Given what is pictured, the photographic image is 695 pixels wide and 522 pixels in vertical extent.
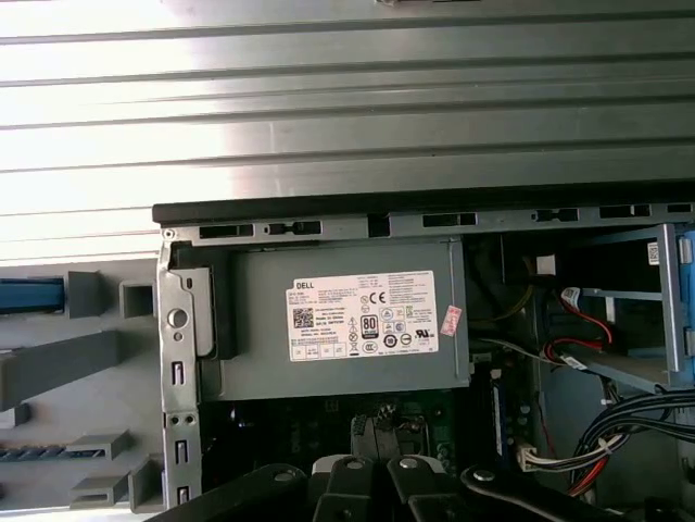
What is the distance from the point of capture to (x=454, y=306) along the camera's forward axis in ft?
0.73

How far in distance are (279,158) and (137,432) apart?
0.877ft

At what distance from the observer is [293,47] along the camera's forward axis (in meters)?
0.38

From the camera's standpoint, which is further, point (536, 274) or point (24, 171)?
point (24, 171)

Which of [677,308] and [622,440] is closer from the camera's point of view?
[677,308]

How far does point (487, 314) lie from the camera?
37.3 centimetres

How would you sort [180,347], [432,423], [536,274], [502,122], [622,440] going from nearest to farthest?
[180,347]
[536,274]
[622,440]
[432,423]
[502,122]

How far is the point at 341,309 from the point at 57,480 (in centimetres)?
32.4

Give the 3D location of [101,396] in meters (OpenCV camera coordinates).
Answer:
(-0.212, 0.112, 0.366)

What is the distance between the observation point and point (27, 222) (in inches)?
14.78

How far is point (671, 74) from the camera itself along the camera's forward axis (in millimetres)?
388

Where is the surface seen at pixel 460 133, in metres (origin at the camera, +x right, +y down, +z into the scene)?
(0.101, -0.119, 0.384)

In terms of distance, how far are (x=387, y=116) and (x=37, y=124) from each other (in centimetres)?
31.1

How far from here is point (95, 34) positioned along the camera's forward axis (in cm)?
38.0

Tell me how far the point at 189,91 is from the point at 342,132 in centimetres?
14.1

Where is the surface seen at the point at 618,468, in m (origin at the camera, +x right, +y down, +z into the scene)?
(0.243, 0.181, 0.381)

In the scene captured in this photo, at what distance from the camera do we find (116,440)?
352mm

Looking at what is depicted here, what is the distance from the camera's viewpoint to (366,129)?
383mm

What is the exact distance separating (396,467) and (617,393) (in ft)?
0.95

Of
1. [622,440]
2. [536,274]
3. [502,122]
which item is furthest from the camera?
[502,122]

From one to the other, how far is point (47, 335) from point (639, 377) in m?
0.44

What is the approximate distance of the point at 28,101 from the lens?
37.8 centimetres

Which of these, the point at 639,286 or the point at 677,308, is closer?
the point at 677,308
